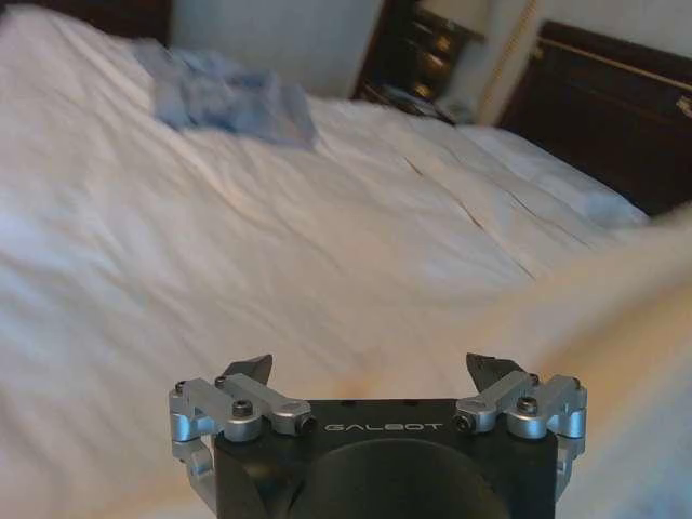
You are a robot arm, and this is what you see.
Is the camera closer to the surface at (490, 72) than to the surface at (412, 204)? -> No.
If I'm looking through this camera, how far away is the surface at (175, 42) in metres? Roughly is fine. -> 3.0 m.
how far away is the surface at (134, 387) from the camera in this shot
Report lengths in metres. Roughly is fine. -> 0.4 m.
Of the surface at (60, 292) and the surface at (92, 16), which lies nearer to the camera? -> The surface at (60, 292).
